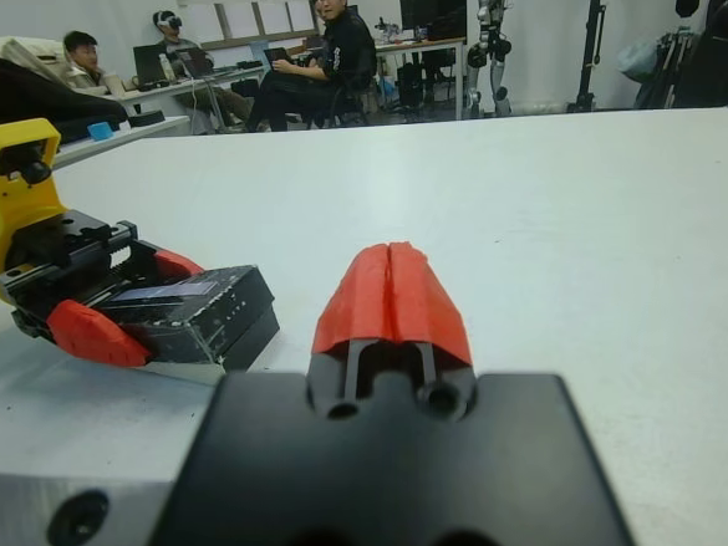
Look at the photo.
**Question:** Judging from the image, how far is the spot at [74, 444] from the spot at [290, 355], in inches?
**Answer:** 4.1 inches

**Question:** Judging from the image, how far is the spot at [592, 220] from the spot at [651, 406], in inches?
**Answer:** 7.3 inches

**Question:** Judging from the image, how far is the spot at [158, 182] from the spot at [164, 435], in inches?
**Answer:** 18.5 inches

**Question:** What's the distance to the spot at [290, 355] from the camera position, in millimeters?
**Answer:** 205 millimeters

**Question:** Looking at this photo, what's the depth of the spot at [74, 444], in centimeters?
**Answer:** 17.5 centimeters

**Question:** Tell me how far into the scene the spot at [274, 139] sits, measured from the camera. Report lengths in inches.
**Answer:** 28.2 inches

